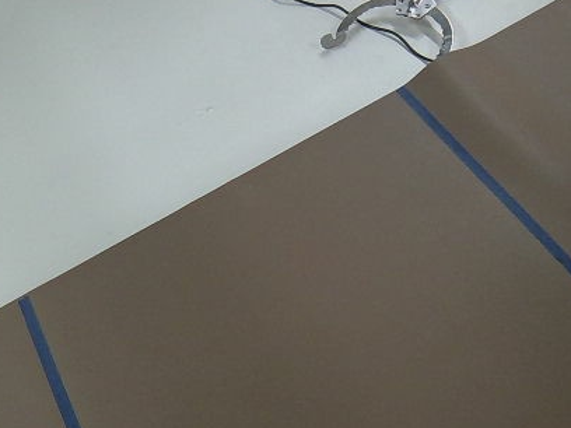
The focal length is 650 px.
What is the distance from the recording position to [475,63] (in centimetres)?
64.5

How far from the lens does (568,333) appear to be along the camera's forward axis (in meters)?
0.482

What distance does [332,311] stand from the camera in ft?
1.733

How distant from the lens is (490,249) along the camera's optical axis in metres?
0.532

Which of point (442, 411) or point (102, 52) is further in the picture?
point (102, 52)

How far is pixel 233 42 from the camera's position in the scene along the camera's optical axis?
0.877 meters

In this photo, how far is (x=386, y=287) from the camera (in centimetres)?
53.0

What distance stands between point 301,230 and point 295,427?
0.571ft

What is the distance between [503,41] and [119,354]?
1.553 ft

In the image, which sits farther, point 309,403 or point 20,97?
point 20,97

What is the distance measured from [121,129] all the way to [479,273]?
0.495 m

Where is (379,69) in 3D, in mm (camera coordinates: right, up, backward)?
(117, 178, -807)

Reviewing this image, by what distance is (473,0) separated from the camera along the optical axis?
847 mm

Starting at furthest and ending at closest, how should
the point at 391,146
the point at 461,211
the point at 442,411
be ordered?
1. the point at 391,146
2. the point at 461,211
3. the point at 442,411

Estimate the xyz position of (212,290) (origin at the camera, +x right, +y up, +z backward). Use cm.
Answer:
(-6.2, -6.5, -55.9)

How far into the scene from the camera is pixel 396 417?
18.55 inches

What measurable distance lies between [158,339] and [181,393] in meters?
0.053

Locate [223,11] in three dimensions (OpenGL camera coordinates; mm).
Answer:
(-83, 273, -913)

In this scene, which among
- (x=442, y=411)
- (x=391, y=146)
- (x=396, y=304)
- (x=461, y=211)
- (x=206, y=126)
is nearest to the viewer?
(x=442, y=411)

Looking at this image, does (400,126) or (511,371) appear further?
(400,126)

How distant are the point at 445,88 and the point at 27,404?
467 millimetres

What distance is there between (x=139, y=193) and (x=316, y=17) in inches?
13.13

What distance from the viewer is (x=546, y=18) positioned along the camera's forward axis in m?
0.662
